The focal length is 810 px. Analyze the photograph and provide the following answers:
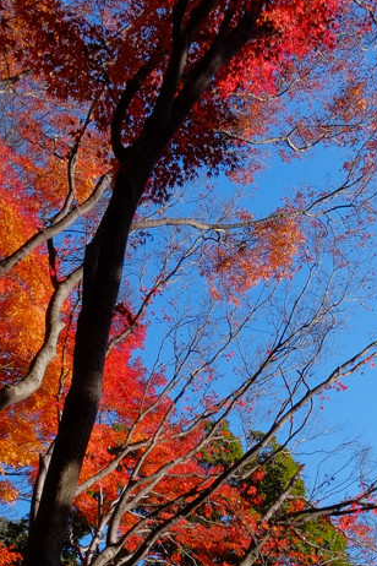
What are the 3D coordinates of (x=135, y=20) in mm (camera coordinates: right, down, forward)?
(-345, -1784, 5900)

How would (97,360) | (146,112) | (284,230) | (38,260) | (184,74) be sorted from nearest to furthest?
(97,360)
(184,74)
(146,112)
(284,230)
(38,260)

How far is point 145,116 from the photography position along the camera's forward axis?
5.47 meters

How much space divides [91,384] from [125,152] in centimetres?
126

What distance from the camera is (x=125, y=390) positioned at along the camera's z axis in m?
11.2

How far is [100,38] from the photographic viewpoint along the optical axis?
233 inches

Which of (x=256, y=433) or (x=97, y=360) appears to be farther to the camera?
(x=256, y=433)

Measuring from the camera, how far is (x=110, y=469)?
597 centimetres

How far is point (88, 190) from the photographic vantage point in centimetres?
831

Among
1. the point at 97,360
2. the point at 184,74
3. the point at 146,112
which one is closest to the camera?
the point at 97,360

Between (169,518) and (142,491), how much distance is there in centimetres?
71

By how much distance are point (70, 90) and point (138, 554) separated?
3274 millimetres

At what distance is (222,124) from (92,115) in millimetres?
1120

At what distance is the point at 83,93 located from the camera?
600 centimetres

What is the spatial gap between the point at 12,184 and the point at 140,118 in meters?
6.48

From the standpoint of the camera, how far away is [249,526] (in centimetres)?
674

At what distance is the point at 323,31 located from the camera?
20.6ft

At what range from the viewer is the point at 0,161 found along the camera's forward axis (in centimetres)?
1171

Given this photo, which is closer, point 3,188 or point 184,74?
point 184,74

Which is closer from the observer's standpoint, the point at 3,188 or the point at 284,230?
the point at 284,230

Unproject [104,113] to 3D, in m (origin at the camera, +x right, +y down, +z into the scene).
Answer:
(-0.57, -1.18, 6.00)

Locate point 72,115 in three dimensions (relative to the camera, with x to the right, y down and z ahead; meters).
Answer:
(-1.20, -1.74, 9.07)

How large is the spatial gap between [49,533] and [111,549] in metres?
1.97
